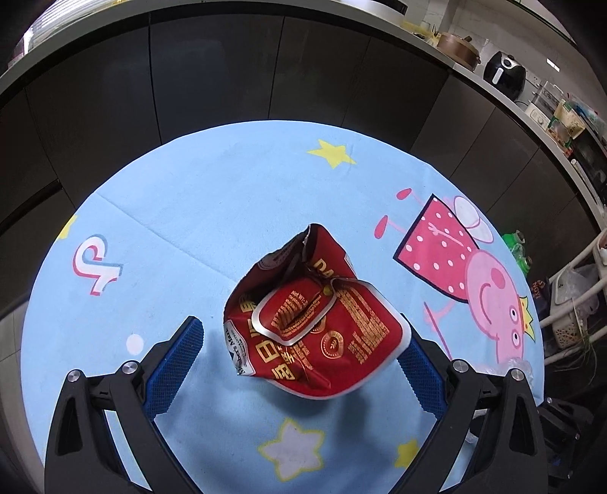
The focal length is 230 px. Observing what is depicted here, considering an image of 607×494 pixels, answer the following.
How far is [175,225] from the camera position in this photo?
0.156 meters

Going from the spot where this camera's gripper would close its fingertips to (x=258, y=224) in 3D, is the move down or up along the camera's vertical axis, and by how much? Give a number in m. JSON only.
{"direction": "up", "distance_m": 0.058}

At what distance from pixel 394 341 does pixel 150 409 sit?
0.089 metres

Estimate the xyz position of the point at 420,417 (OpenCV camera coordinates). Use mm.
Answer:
(82, 108, 112)

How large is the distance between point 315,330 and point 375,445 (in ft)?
0.309

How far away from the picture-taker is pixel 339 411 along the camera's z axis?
0.112 meters

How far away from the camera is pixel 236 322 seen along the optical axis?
101 mm

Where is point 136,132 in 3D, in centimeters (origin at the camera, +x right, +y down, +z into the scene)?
(-41.7, -31.7, 43.4)

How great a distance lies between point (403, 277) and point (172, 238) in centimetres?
17.5

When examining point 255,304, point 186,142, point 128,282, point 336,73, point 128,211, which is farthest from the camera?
point 336,73

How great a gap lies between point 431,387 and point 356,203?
164 mm

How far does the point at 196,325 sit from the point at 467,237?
26.9 centimetres

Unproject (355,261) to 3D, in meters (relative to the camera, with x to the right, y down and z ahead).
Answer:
(0.042, 0.004, 0.168)

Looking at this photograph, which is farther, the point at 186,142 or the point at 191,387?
the point at 186,142

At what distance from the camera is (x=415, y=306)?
15.6 centimetres

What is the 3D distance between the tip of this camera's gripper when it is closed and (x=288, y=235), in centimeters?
6.3

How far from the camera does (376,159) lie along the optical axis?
0.812 feet

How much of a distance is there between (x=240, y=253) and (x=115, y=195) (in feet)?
0.453

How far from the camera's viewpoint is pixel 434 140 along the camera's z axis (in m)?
1.083

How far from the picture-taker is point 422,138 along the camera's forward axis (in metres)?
1.149

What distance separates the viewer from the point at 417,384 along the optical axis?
3.06 inches

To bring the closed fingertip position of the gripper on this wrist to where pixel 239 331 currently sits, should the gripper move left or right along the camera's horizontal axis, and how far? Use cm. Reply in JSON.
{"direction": "left", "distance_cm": 2.6}

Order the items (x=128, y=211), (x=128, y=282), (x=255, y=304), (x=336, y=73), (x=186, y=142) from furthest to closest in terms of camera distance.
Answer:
(x=336, y=73) > (x=186, y=142) > (x=128, y=211) > (x=128, y=282) > (x=255, y=304)

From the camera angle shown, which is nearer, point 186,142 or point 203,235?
point 203,235

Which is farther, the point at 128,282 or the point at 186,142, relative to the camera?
the point at 186,142

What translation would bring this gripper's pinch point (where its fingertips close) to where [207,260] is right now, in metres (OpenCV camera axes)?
(-0.060, -0.032, 0.017)

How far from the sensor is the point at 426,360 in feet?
0.242
